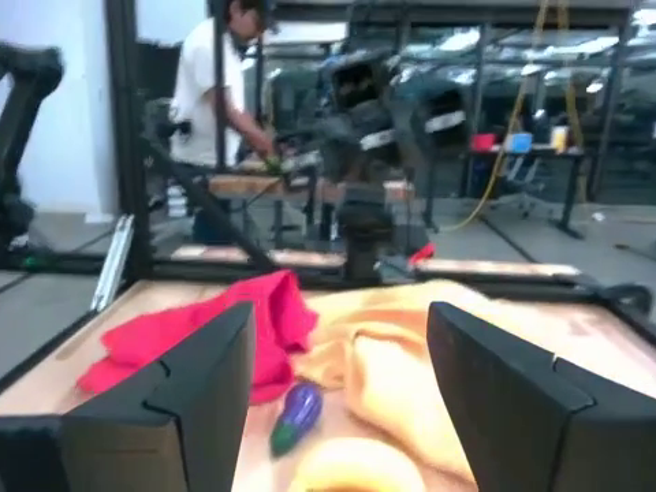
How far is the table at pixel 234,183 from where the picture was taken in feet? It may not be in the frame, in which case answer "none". 5.7
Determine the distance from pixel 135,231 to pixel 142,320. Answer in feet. 0.8
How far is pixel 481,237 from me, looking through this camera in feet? 12.4
